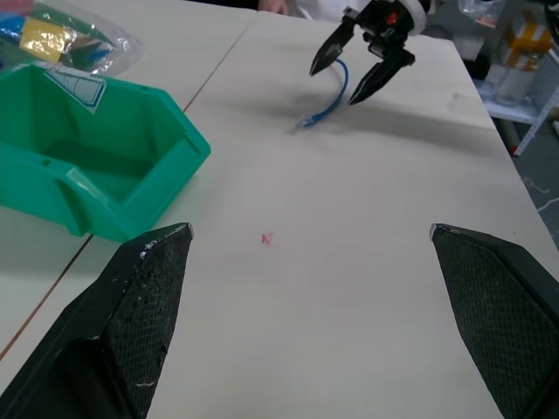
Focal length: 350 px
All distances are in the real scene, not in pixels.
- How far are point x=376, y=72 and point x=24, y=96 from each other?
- 33.3 centimeters.
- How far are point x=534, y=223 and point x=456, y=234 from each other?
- 30.8 centimeters.
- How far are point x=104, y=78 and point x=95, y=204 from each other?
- 12.4 centimeters.
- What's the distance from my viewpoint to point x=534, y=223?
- 32.6 centimeters.
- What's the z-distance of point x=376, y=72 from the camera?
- 36.9 centimeters.
